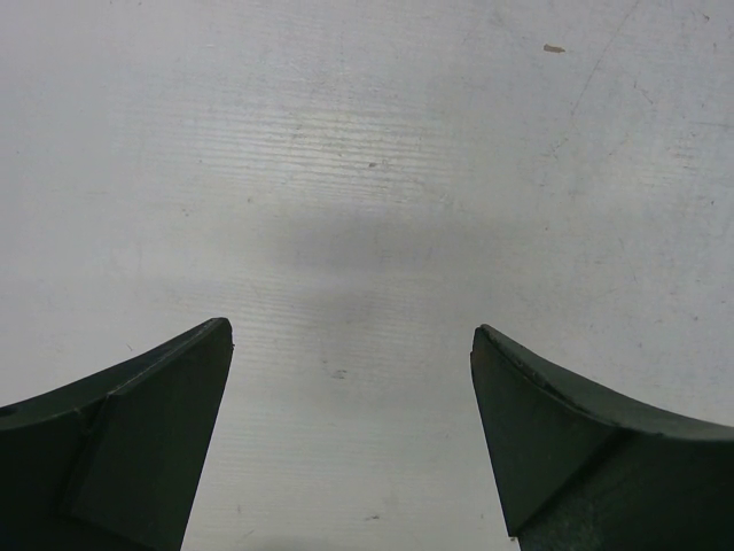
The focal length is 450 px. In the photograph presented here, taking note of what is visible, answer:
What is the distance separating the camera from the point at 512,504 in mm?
107

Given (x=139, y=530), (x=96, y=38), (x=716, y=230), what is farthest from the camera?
(x=716, y=230)

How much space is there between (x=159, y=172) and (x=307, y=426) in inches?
7.12

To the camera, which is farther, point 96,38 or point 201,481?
point 201,481

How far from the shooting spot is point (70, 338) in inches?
10.89

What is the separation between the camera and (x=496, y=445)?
0.12 m

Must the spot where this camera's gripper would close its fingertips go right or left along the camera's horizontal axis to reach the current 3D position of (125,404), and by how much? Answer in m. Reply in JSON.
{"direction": "left", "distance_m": 0.041}

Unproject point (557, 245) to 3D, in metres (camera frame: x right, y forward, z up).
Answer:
(0.120, 0.279, 0.022)

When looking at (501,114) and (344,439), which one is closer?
(501,114)

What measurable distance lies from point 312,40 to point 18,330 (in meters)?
0.25

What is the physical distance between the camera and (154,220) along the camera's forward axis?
0.27 metres

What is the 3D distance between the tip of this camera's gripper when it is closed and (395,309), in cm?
13.5

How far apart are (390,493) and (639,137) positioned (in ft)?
0.91

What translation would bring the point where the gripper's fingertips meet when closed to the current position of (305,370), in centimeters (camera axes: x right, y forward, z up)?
(-3.2, 13.7, -4.0)

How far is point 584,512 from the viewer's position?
0.07m

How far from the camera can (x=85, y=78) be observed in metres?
0.25

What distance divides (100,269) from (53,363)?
69mm

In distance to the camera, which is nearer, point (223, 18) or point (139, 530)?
point (139, 530)

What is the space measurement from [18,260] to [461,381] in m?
0.28

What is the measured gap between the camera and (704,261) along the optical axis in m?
0.28

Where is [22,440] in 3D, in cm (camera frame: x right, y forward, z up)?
(-4.6, 6.0, -2.2)

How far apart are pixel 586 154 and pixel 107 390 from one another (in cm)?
27.7

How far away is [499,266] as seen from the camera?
28.0 centimetres

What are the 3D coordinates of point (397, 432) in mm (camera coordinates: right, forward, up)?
(22, 297, -100)

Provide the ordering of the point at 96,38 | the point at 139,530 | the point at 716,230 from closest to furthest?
1. the point at 139,530
2. the point at 96,38
3. the point at 716,230

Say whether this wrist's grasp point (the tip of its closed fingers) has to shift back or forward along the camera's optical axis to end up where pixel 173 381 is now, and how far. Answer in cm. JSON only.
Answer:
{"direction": "back", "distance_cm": 4.3}

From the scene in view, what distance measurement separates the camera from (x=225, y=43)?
0.25m
